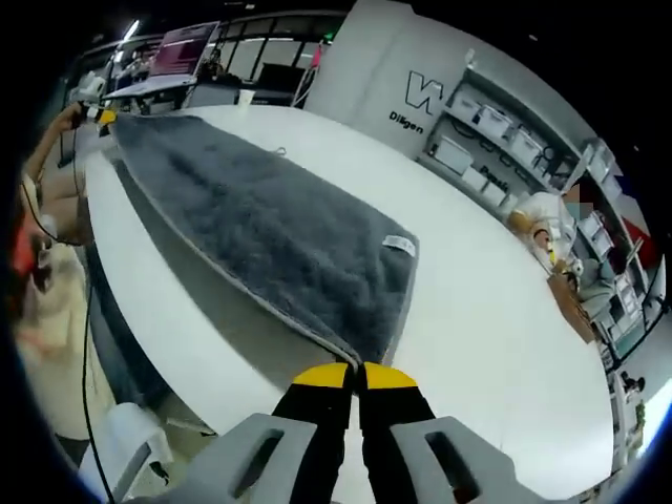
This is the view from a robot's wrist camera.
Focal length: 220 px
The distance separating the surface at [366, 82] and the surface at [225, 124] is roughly 247.9 cm.
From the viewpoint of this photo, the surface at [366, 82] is 208.7 cm away.
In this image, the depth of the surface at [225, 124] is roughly 50.2 cm.
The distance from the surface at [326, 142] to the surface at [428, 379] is 70.0 cm.
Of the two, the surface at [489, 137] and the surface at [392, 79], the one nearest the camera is the surface at [489, 137].
